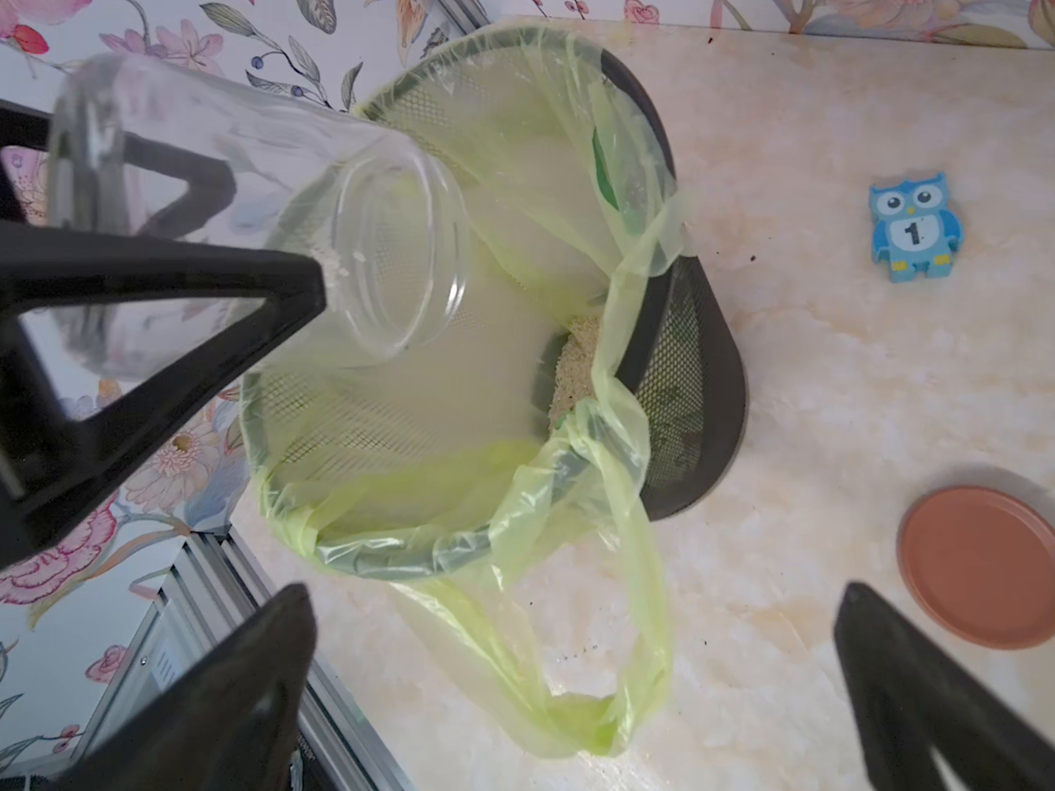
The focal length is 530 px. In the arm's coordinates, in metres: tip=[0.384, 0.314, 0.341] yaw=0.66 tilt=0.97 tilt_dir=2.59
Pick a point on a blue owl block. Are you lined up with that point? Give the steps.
Blue owl block: at (918, 232)
Where the gripper would land if lowered vertically: (789, 592)
Error right in the picture ≈ 0.121 m
Error up in the picture ≈ 0.218 m
Picture right, in the arm's axes = (cos(yaw), sin(yaw)) = (cos(0.66), sin(0.66)) = (0.790, 0.613)
Picture up, in the arm's axes = (-sin(yaw), cos(yaw)) = (-0.613, 0.790)
Move = error right · picture right + error up · picture up = 0.121 · (0.790, 0.613) + 0.218 · (-0.613, 0.790) = (-0.038, 0.246) m
Target = tip + move = (0.384, 0.314) + (-0.038, 0.246) = (0.346, 0.560) m
Distance to move = √((-0.038)² + 0.246²) = 0.249 m
Lined up (within 0.02 m)? 0.249 ≥ 0.02, so no
